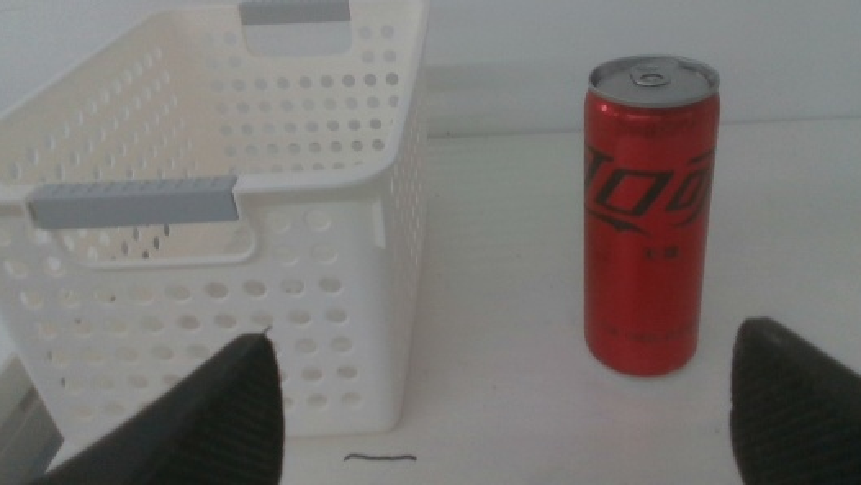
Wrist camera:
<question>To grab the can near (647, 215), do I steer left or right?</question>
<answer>right</answer>
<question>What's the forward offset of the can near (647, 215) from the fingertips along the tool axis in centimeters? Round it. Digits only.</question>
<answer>19</answer>
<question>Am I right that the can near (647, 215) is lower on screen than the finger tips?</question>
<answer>no</answer>
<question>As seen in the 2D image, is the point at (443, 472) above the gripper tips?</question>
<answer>no</answer>
